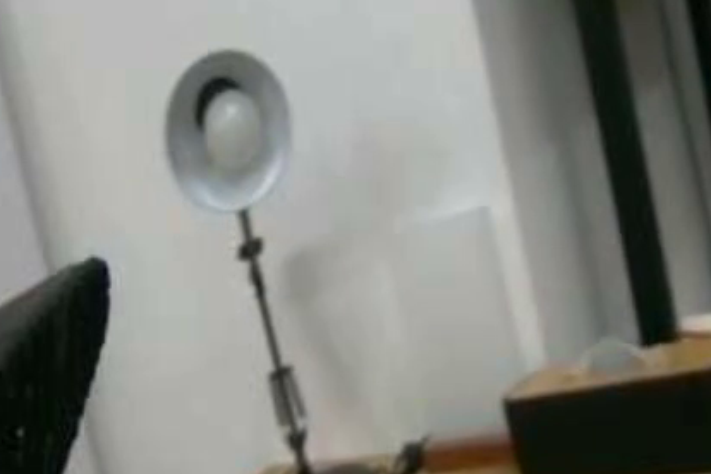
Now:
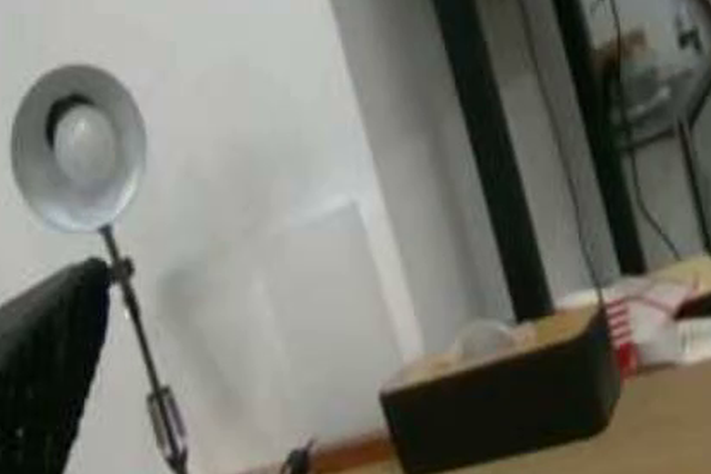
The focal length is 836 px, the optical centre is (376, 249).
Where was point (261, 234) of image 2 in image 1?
[388, 227]
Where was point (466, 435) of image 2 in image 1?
[590, 452]
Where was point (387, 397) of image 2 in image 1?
[511, 404]
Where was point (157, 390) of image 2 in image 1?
[279, 369]
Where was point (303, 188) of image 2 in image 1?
[433, 185]
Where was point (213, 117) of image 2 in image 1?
[347, 107]
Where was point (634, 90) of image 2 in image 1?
out of view
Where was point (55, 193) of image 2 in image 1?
[202, 173]
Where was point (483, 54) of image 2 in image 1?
[623, 65]
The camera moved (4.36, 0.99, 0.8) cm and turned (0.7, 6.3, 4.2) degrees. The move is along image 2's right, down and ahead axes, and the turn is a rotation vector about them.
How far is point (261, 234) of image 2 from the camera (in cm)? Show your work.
Same point in image 1: (388, 227)
Lens distortion: small
With the camera's turn undone = (388, 227) rotated by (-0.7, -6.3, -4.2) degrees = (295, 240)
Disparity in x = 295 - 261 = 34 px
Pixels from centre = 295 - 376 = -81 px
Depth = (focal length * move right - pixels from centre * move ahead) / disparity = (836 * 4.36 - (-81) * 0.8) / 34 = (3644.96 - (-64.8)) / 34 = 3709.76 / 34 = 109.1 cm
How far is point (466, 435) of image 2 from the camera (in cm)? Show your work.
Same point in image 1: (590, 452)
Lens distortion: small, but non-square pixels can throw off triangulation
Depth by eye ~ 86.1 cm
